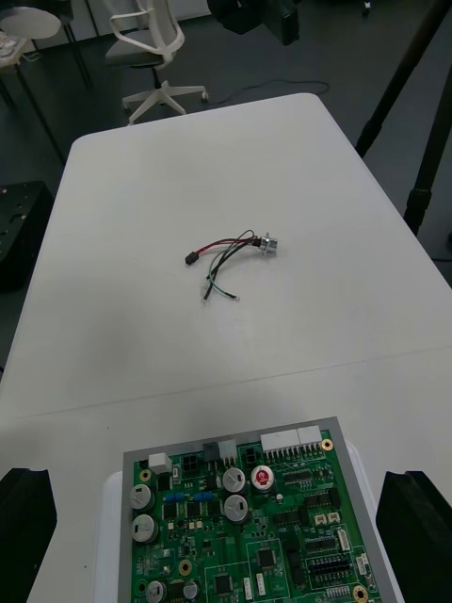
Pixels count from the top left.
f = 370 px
sensor-to-pixel (103, 44) distance (mm) = 3951
distance from camera to pixel (377, 493) (mm) = 410
camera-nearest of pixel (410, 403) and pixel (413, 164) = pixel (410, 403)
